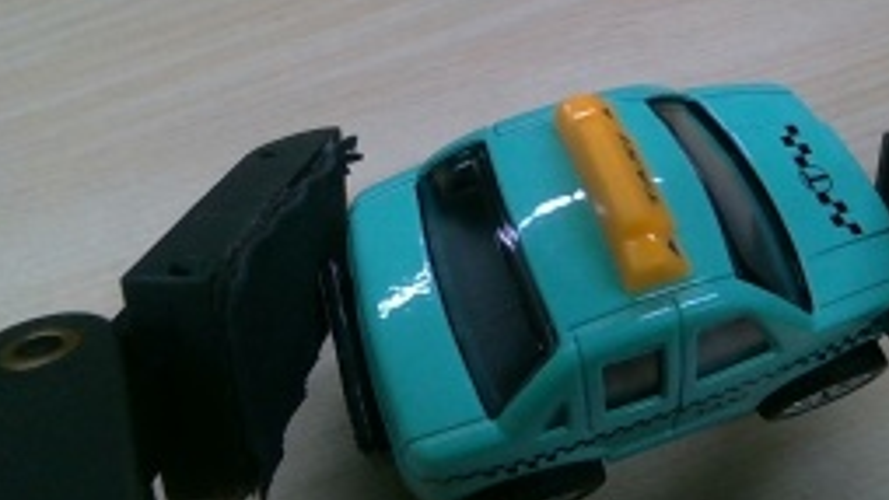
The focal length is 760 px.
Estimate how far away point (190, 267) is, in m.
0.063
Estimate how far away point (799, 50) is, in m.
0.150
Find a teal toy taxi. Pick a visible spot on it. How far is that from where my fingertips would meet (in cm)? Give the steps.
Where the fingertips would meet: at (611, 194), depth: about 11.4 cm
Teal toy taxi: at (628, 284), depth: about 6.3 cm
Ahead = object depth - fingertip depth = 6.3 - 11.4 = -5.1 cm
Right of the fingertips: about -0.3 cm
Down from the fingertips: about 0.4 cm
Straight-line distance = sqrt(ahead^2 + right^2 + down^2) = sqrt((-5.1)^2 + (-0.3)^2 + 0.4^2) = 5.1 cm
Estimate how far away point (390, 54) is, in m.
0.146
